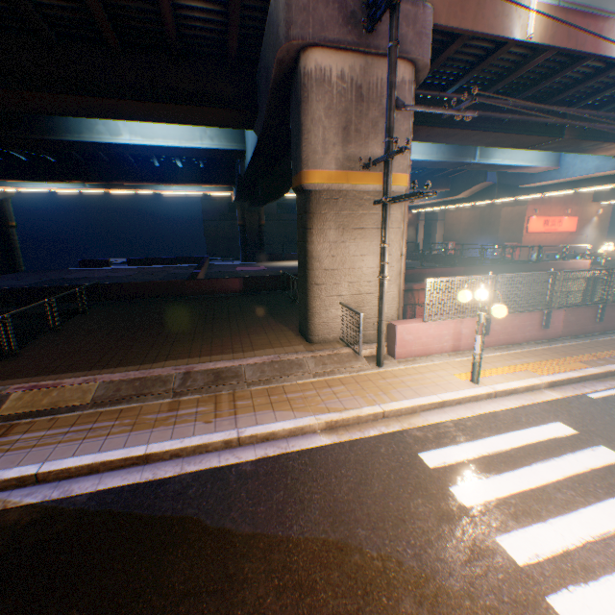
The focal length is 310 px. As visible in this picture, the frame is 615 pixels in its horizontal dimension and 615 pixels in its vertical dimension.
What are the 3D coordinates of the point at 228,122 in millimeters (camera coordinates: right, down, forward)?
(-3164, -7383, 12273)

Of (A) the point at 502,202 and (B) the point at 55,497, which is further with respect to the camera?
(A) the point at 502,202

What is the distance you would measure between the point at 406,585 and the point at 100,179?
30146 millimetres

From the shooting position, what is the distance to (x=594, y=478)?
4.64 metres

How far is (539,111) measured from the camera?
14.5 metres

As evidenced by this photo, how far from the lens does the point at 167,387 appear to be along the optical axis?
6.96m

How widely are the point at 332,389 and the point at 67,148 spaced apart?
18175 millimetres

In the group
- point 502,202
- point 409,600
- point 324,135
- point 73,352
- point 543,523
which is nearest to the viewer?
point 409,600

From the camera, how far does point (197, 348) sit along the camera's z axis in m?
9.16

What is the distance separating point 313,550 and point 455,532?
177 cm

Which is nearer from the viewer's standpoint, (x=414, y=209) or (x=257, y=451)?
(x=257, y=451)

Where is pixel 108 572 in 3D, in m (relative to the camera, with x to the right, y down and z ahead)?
(-2.23, 2.96, 3.43)

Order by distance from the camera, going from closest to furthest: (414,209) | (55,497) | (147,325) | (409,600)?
1. (409,600)
2. (55,497)
3. (147,325)
4. (414,209)

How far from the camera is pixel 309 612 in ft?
9.97

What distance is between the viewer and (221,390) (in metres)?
7.00

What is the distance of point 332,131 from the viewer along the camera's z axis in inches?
319

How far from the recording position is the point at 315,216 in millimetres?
8570

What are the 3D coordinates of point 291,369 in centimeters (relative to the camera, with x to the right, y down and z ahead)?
(-40, 157, 777)

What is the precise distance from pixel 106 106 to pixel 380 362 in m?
12.4

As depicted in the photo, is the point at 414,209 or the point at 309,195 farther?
the point at 414,209

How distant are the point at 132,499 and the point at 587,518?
6.15 m

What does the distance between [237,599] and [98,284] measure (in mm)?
16460

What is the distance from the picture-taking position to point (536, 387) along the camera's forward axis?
7.17m
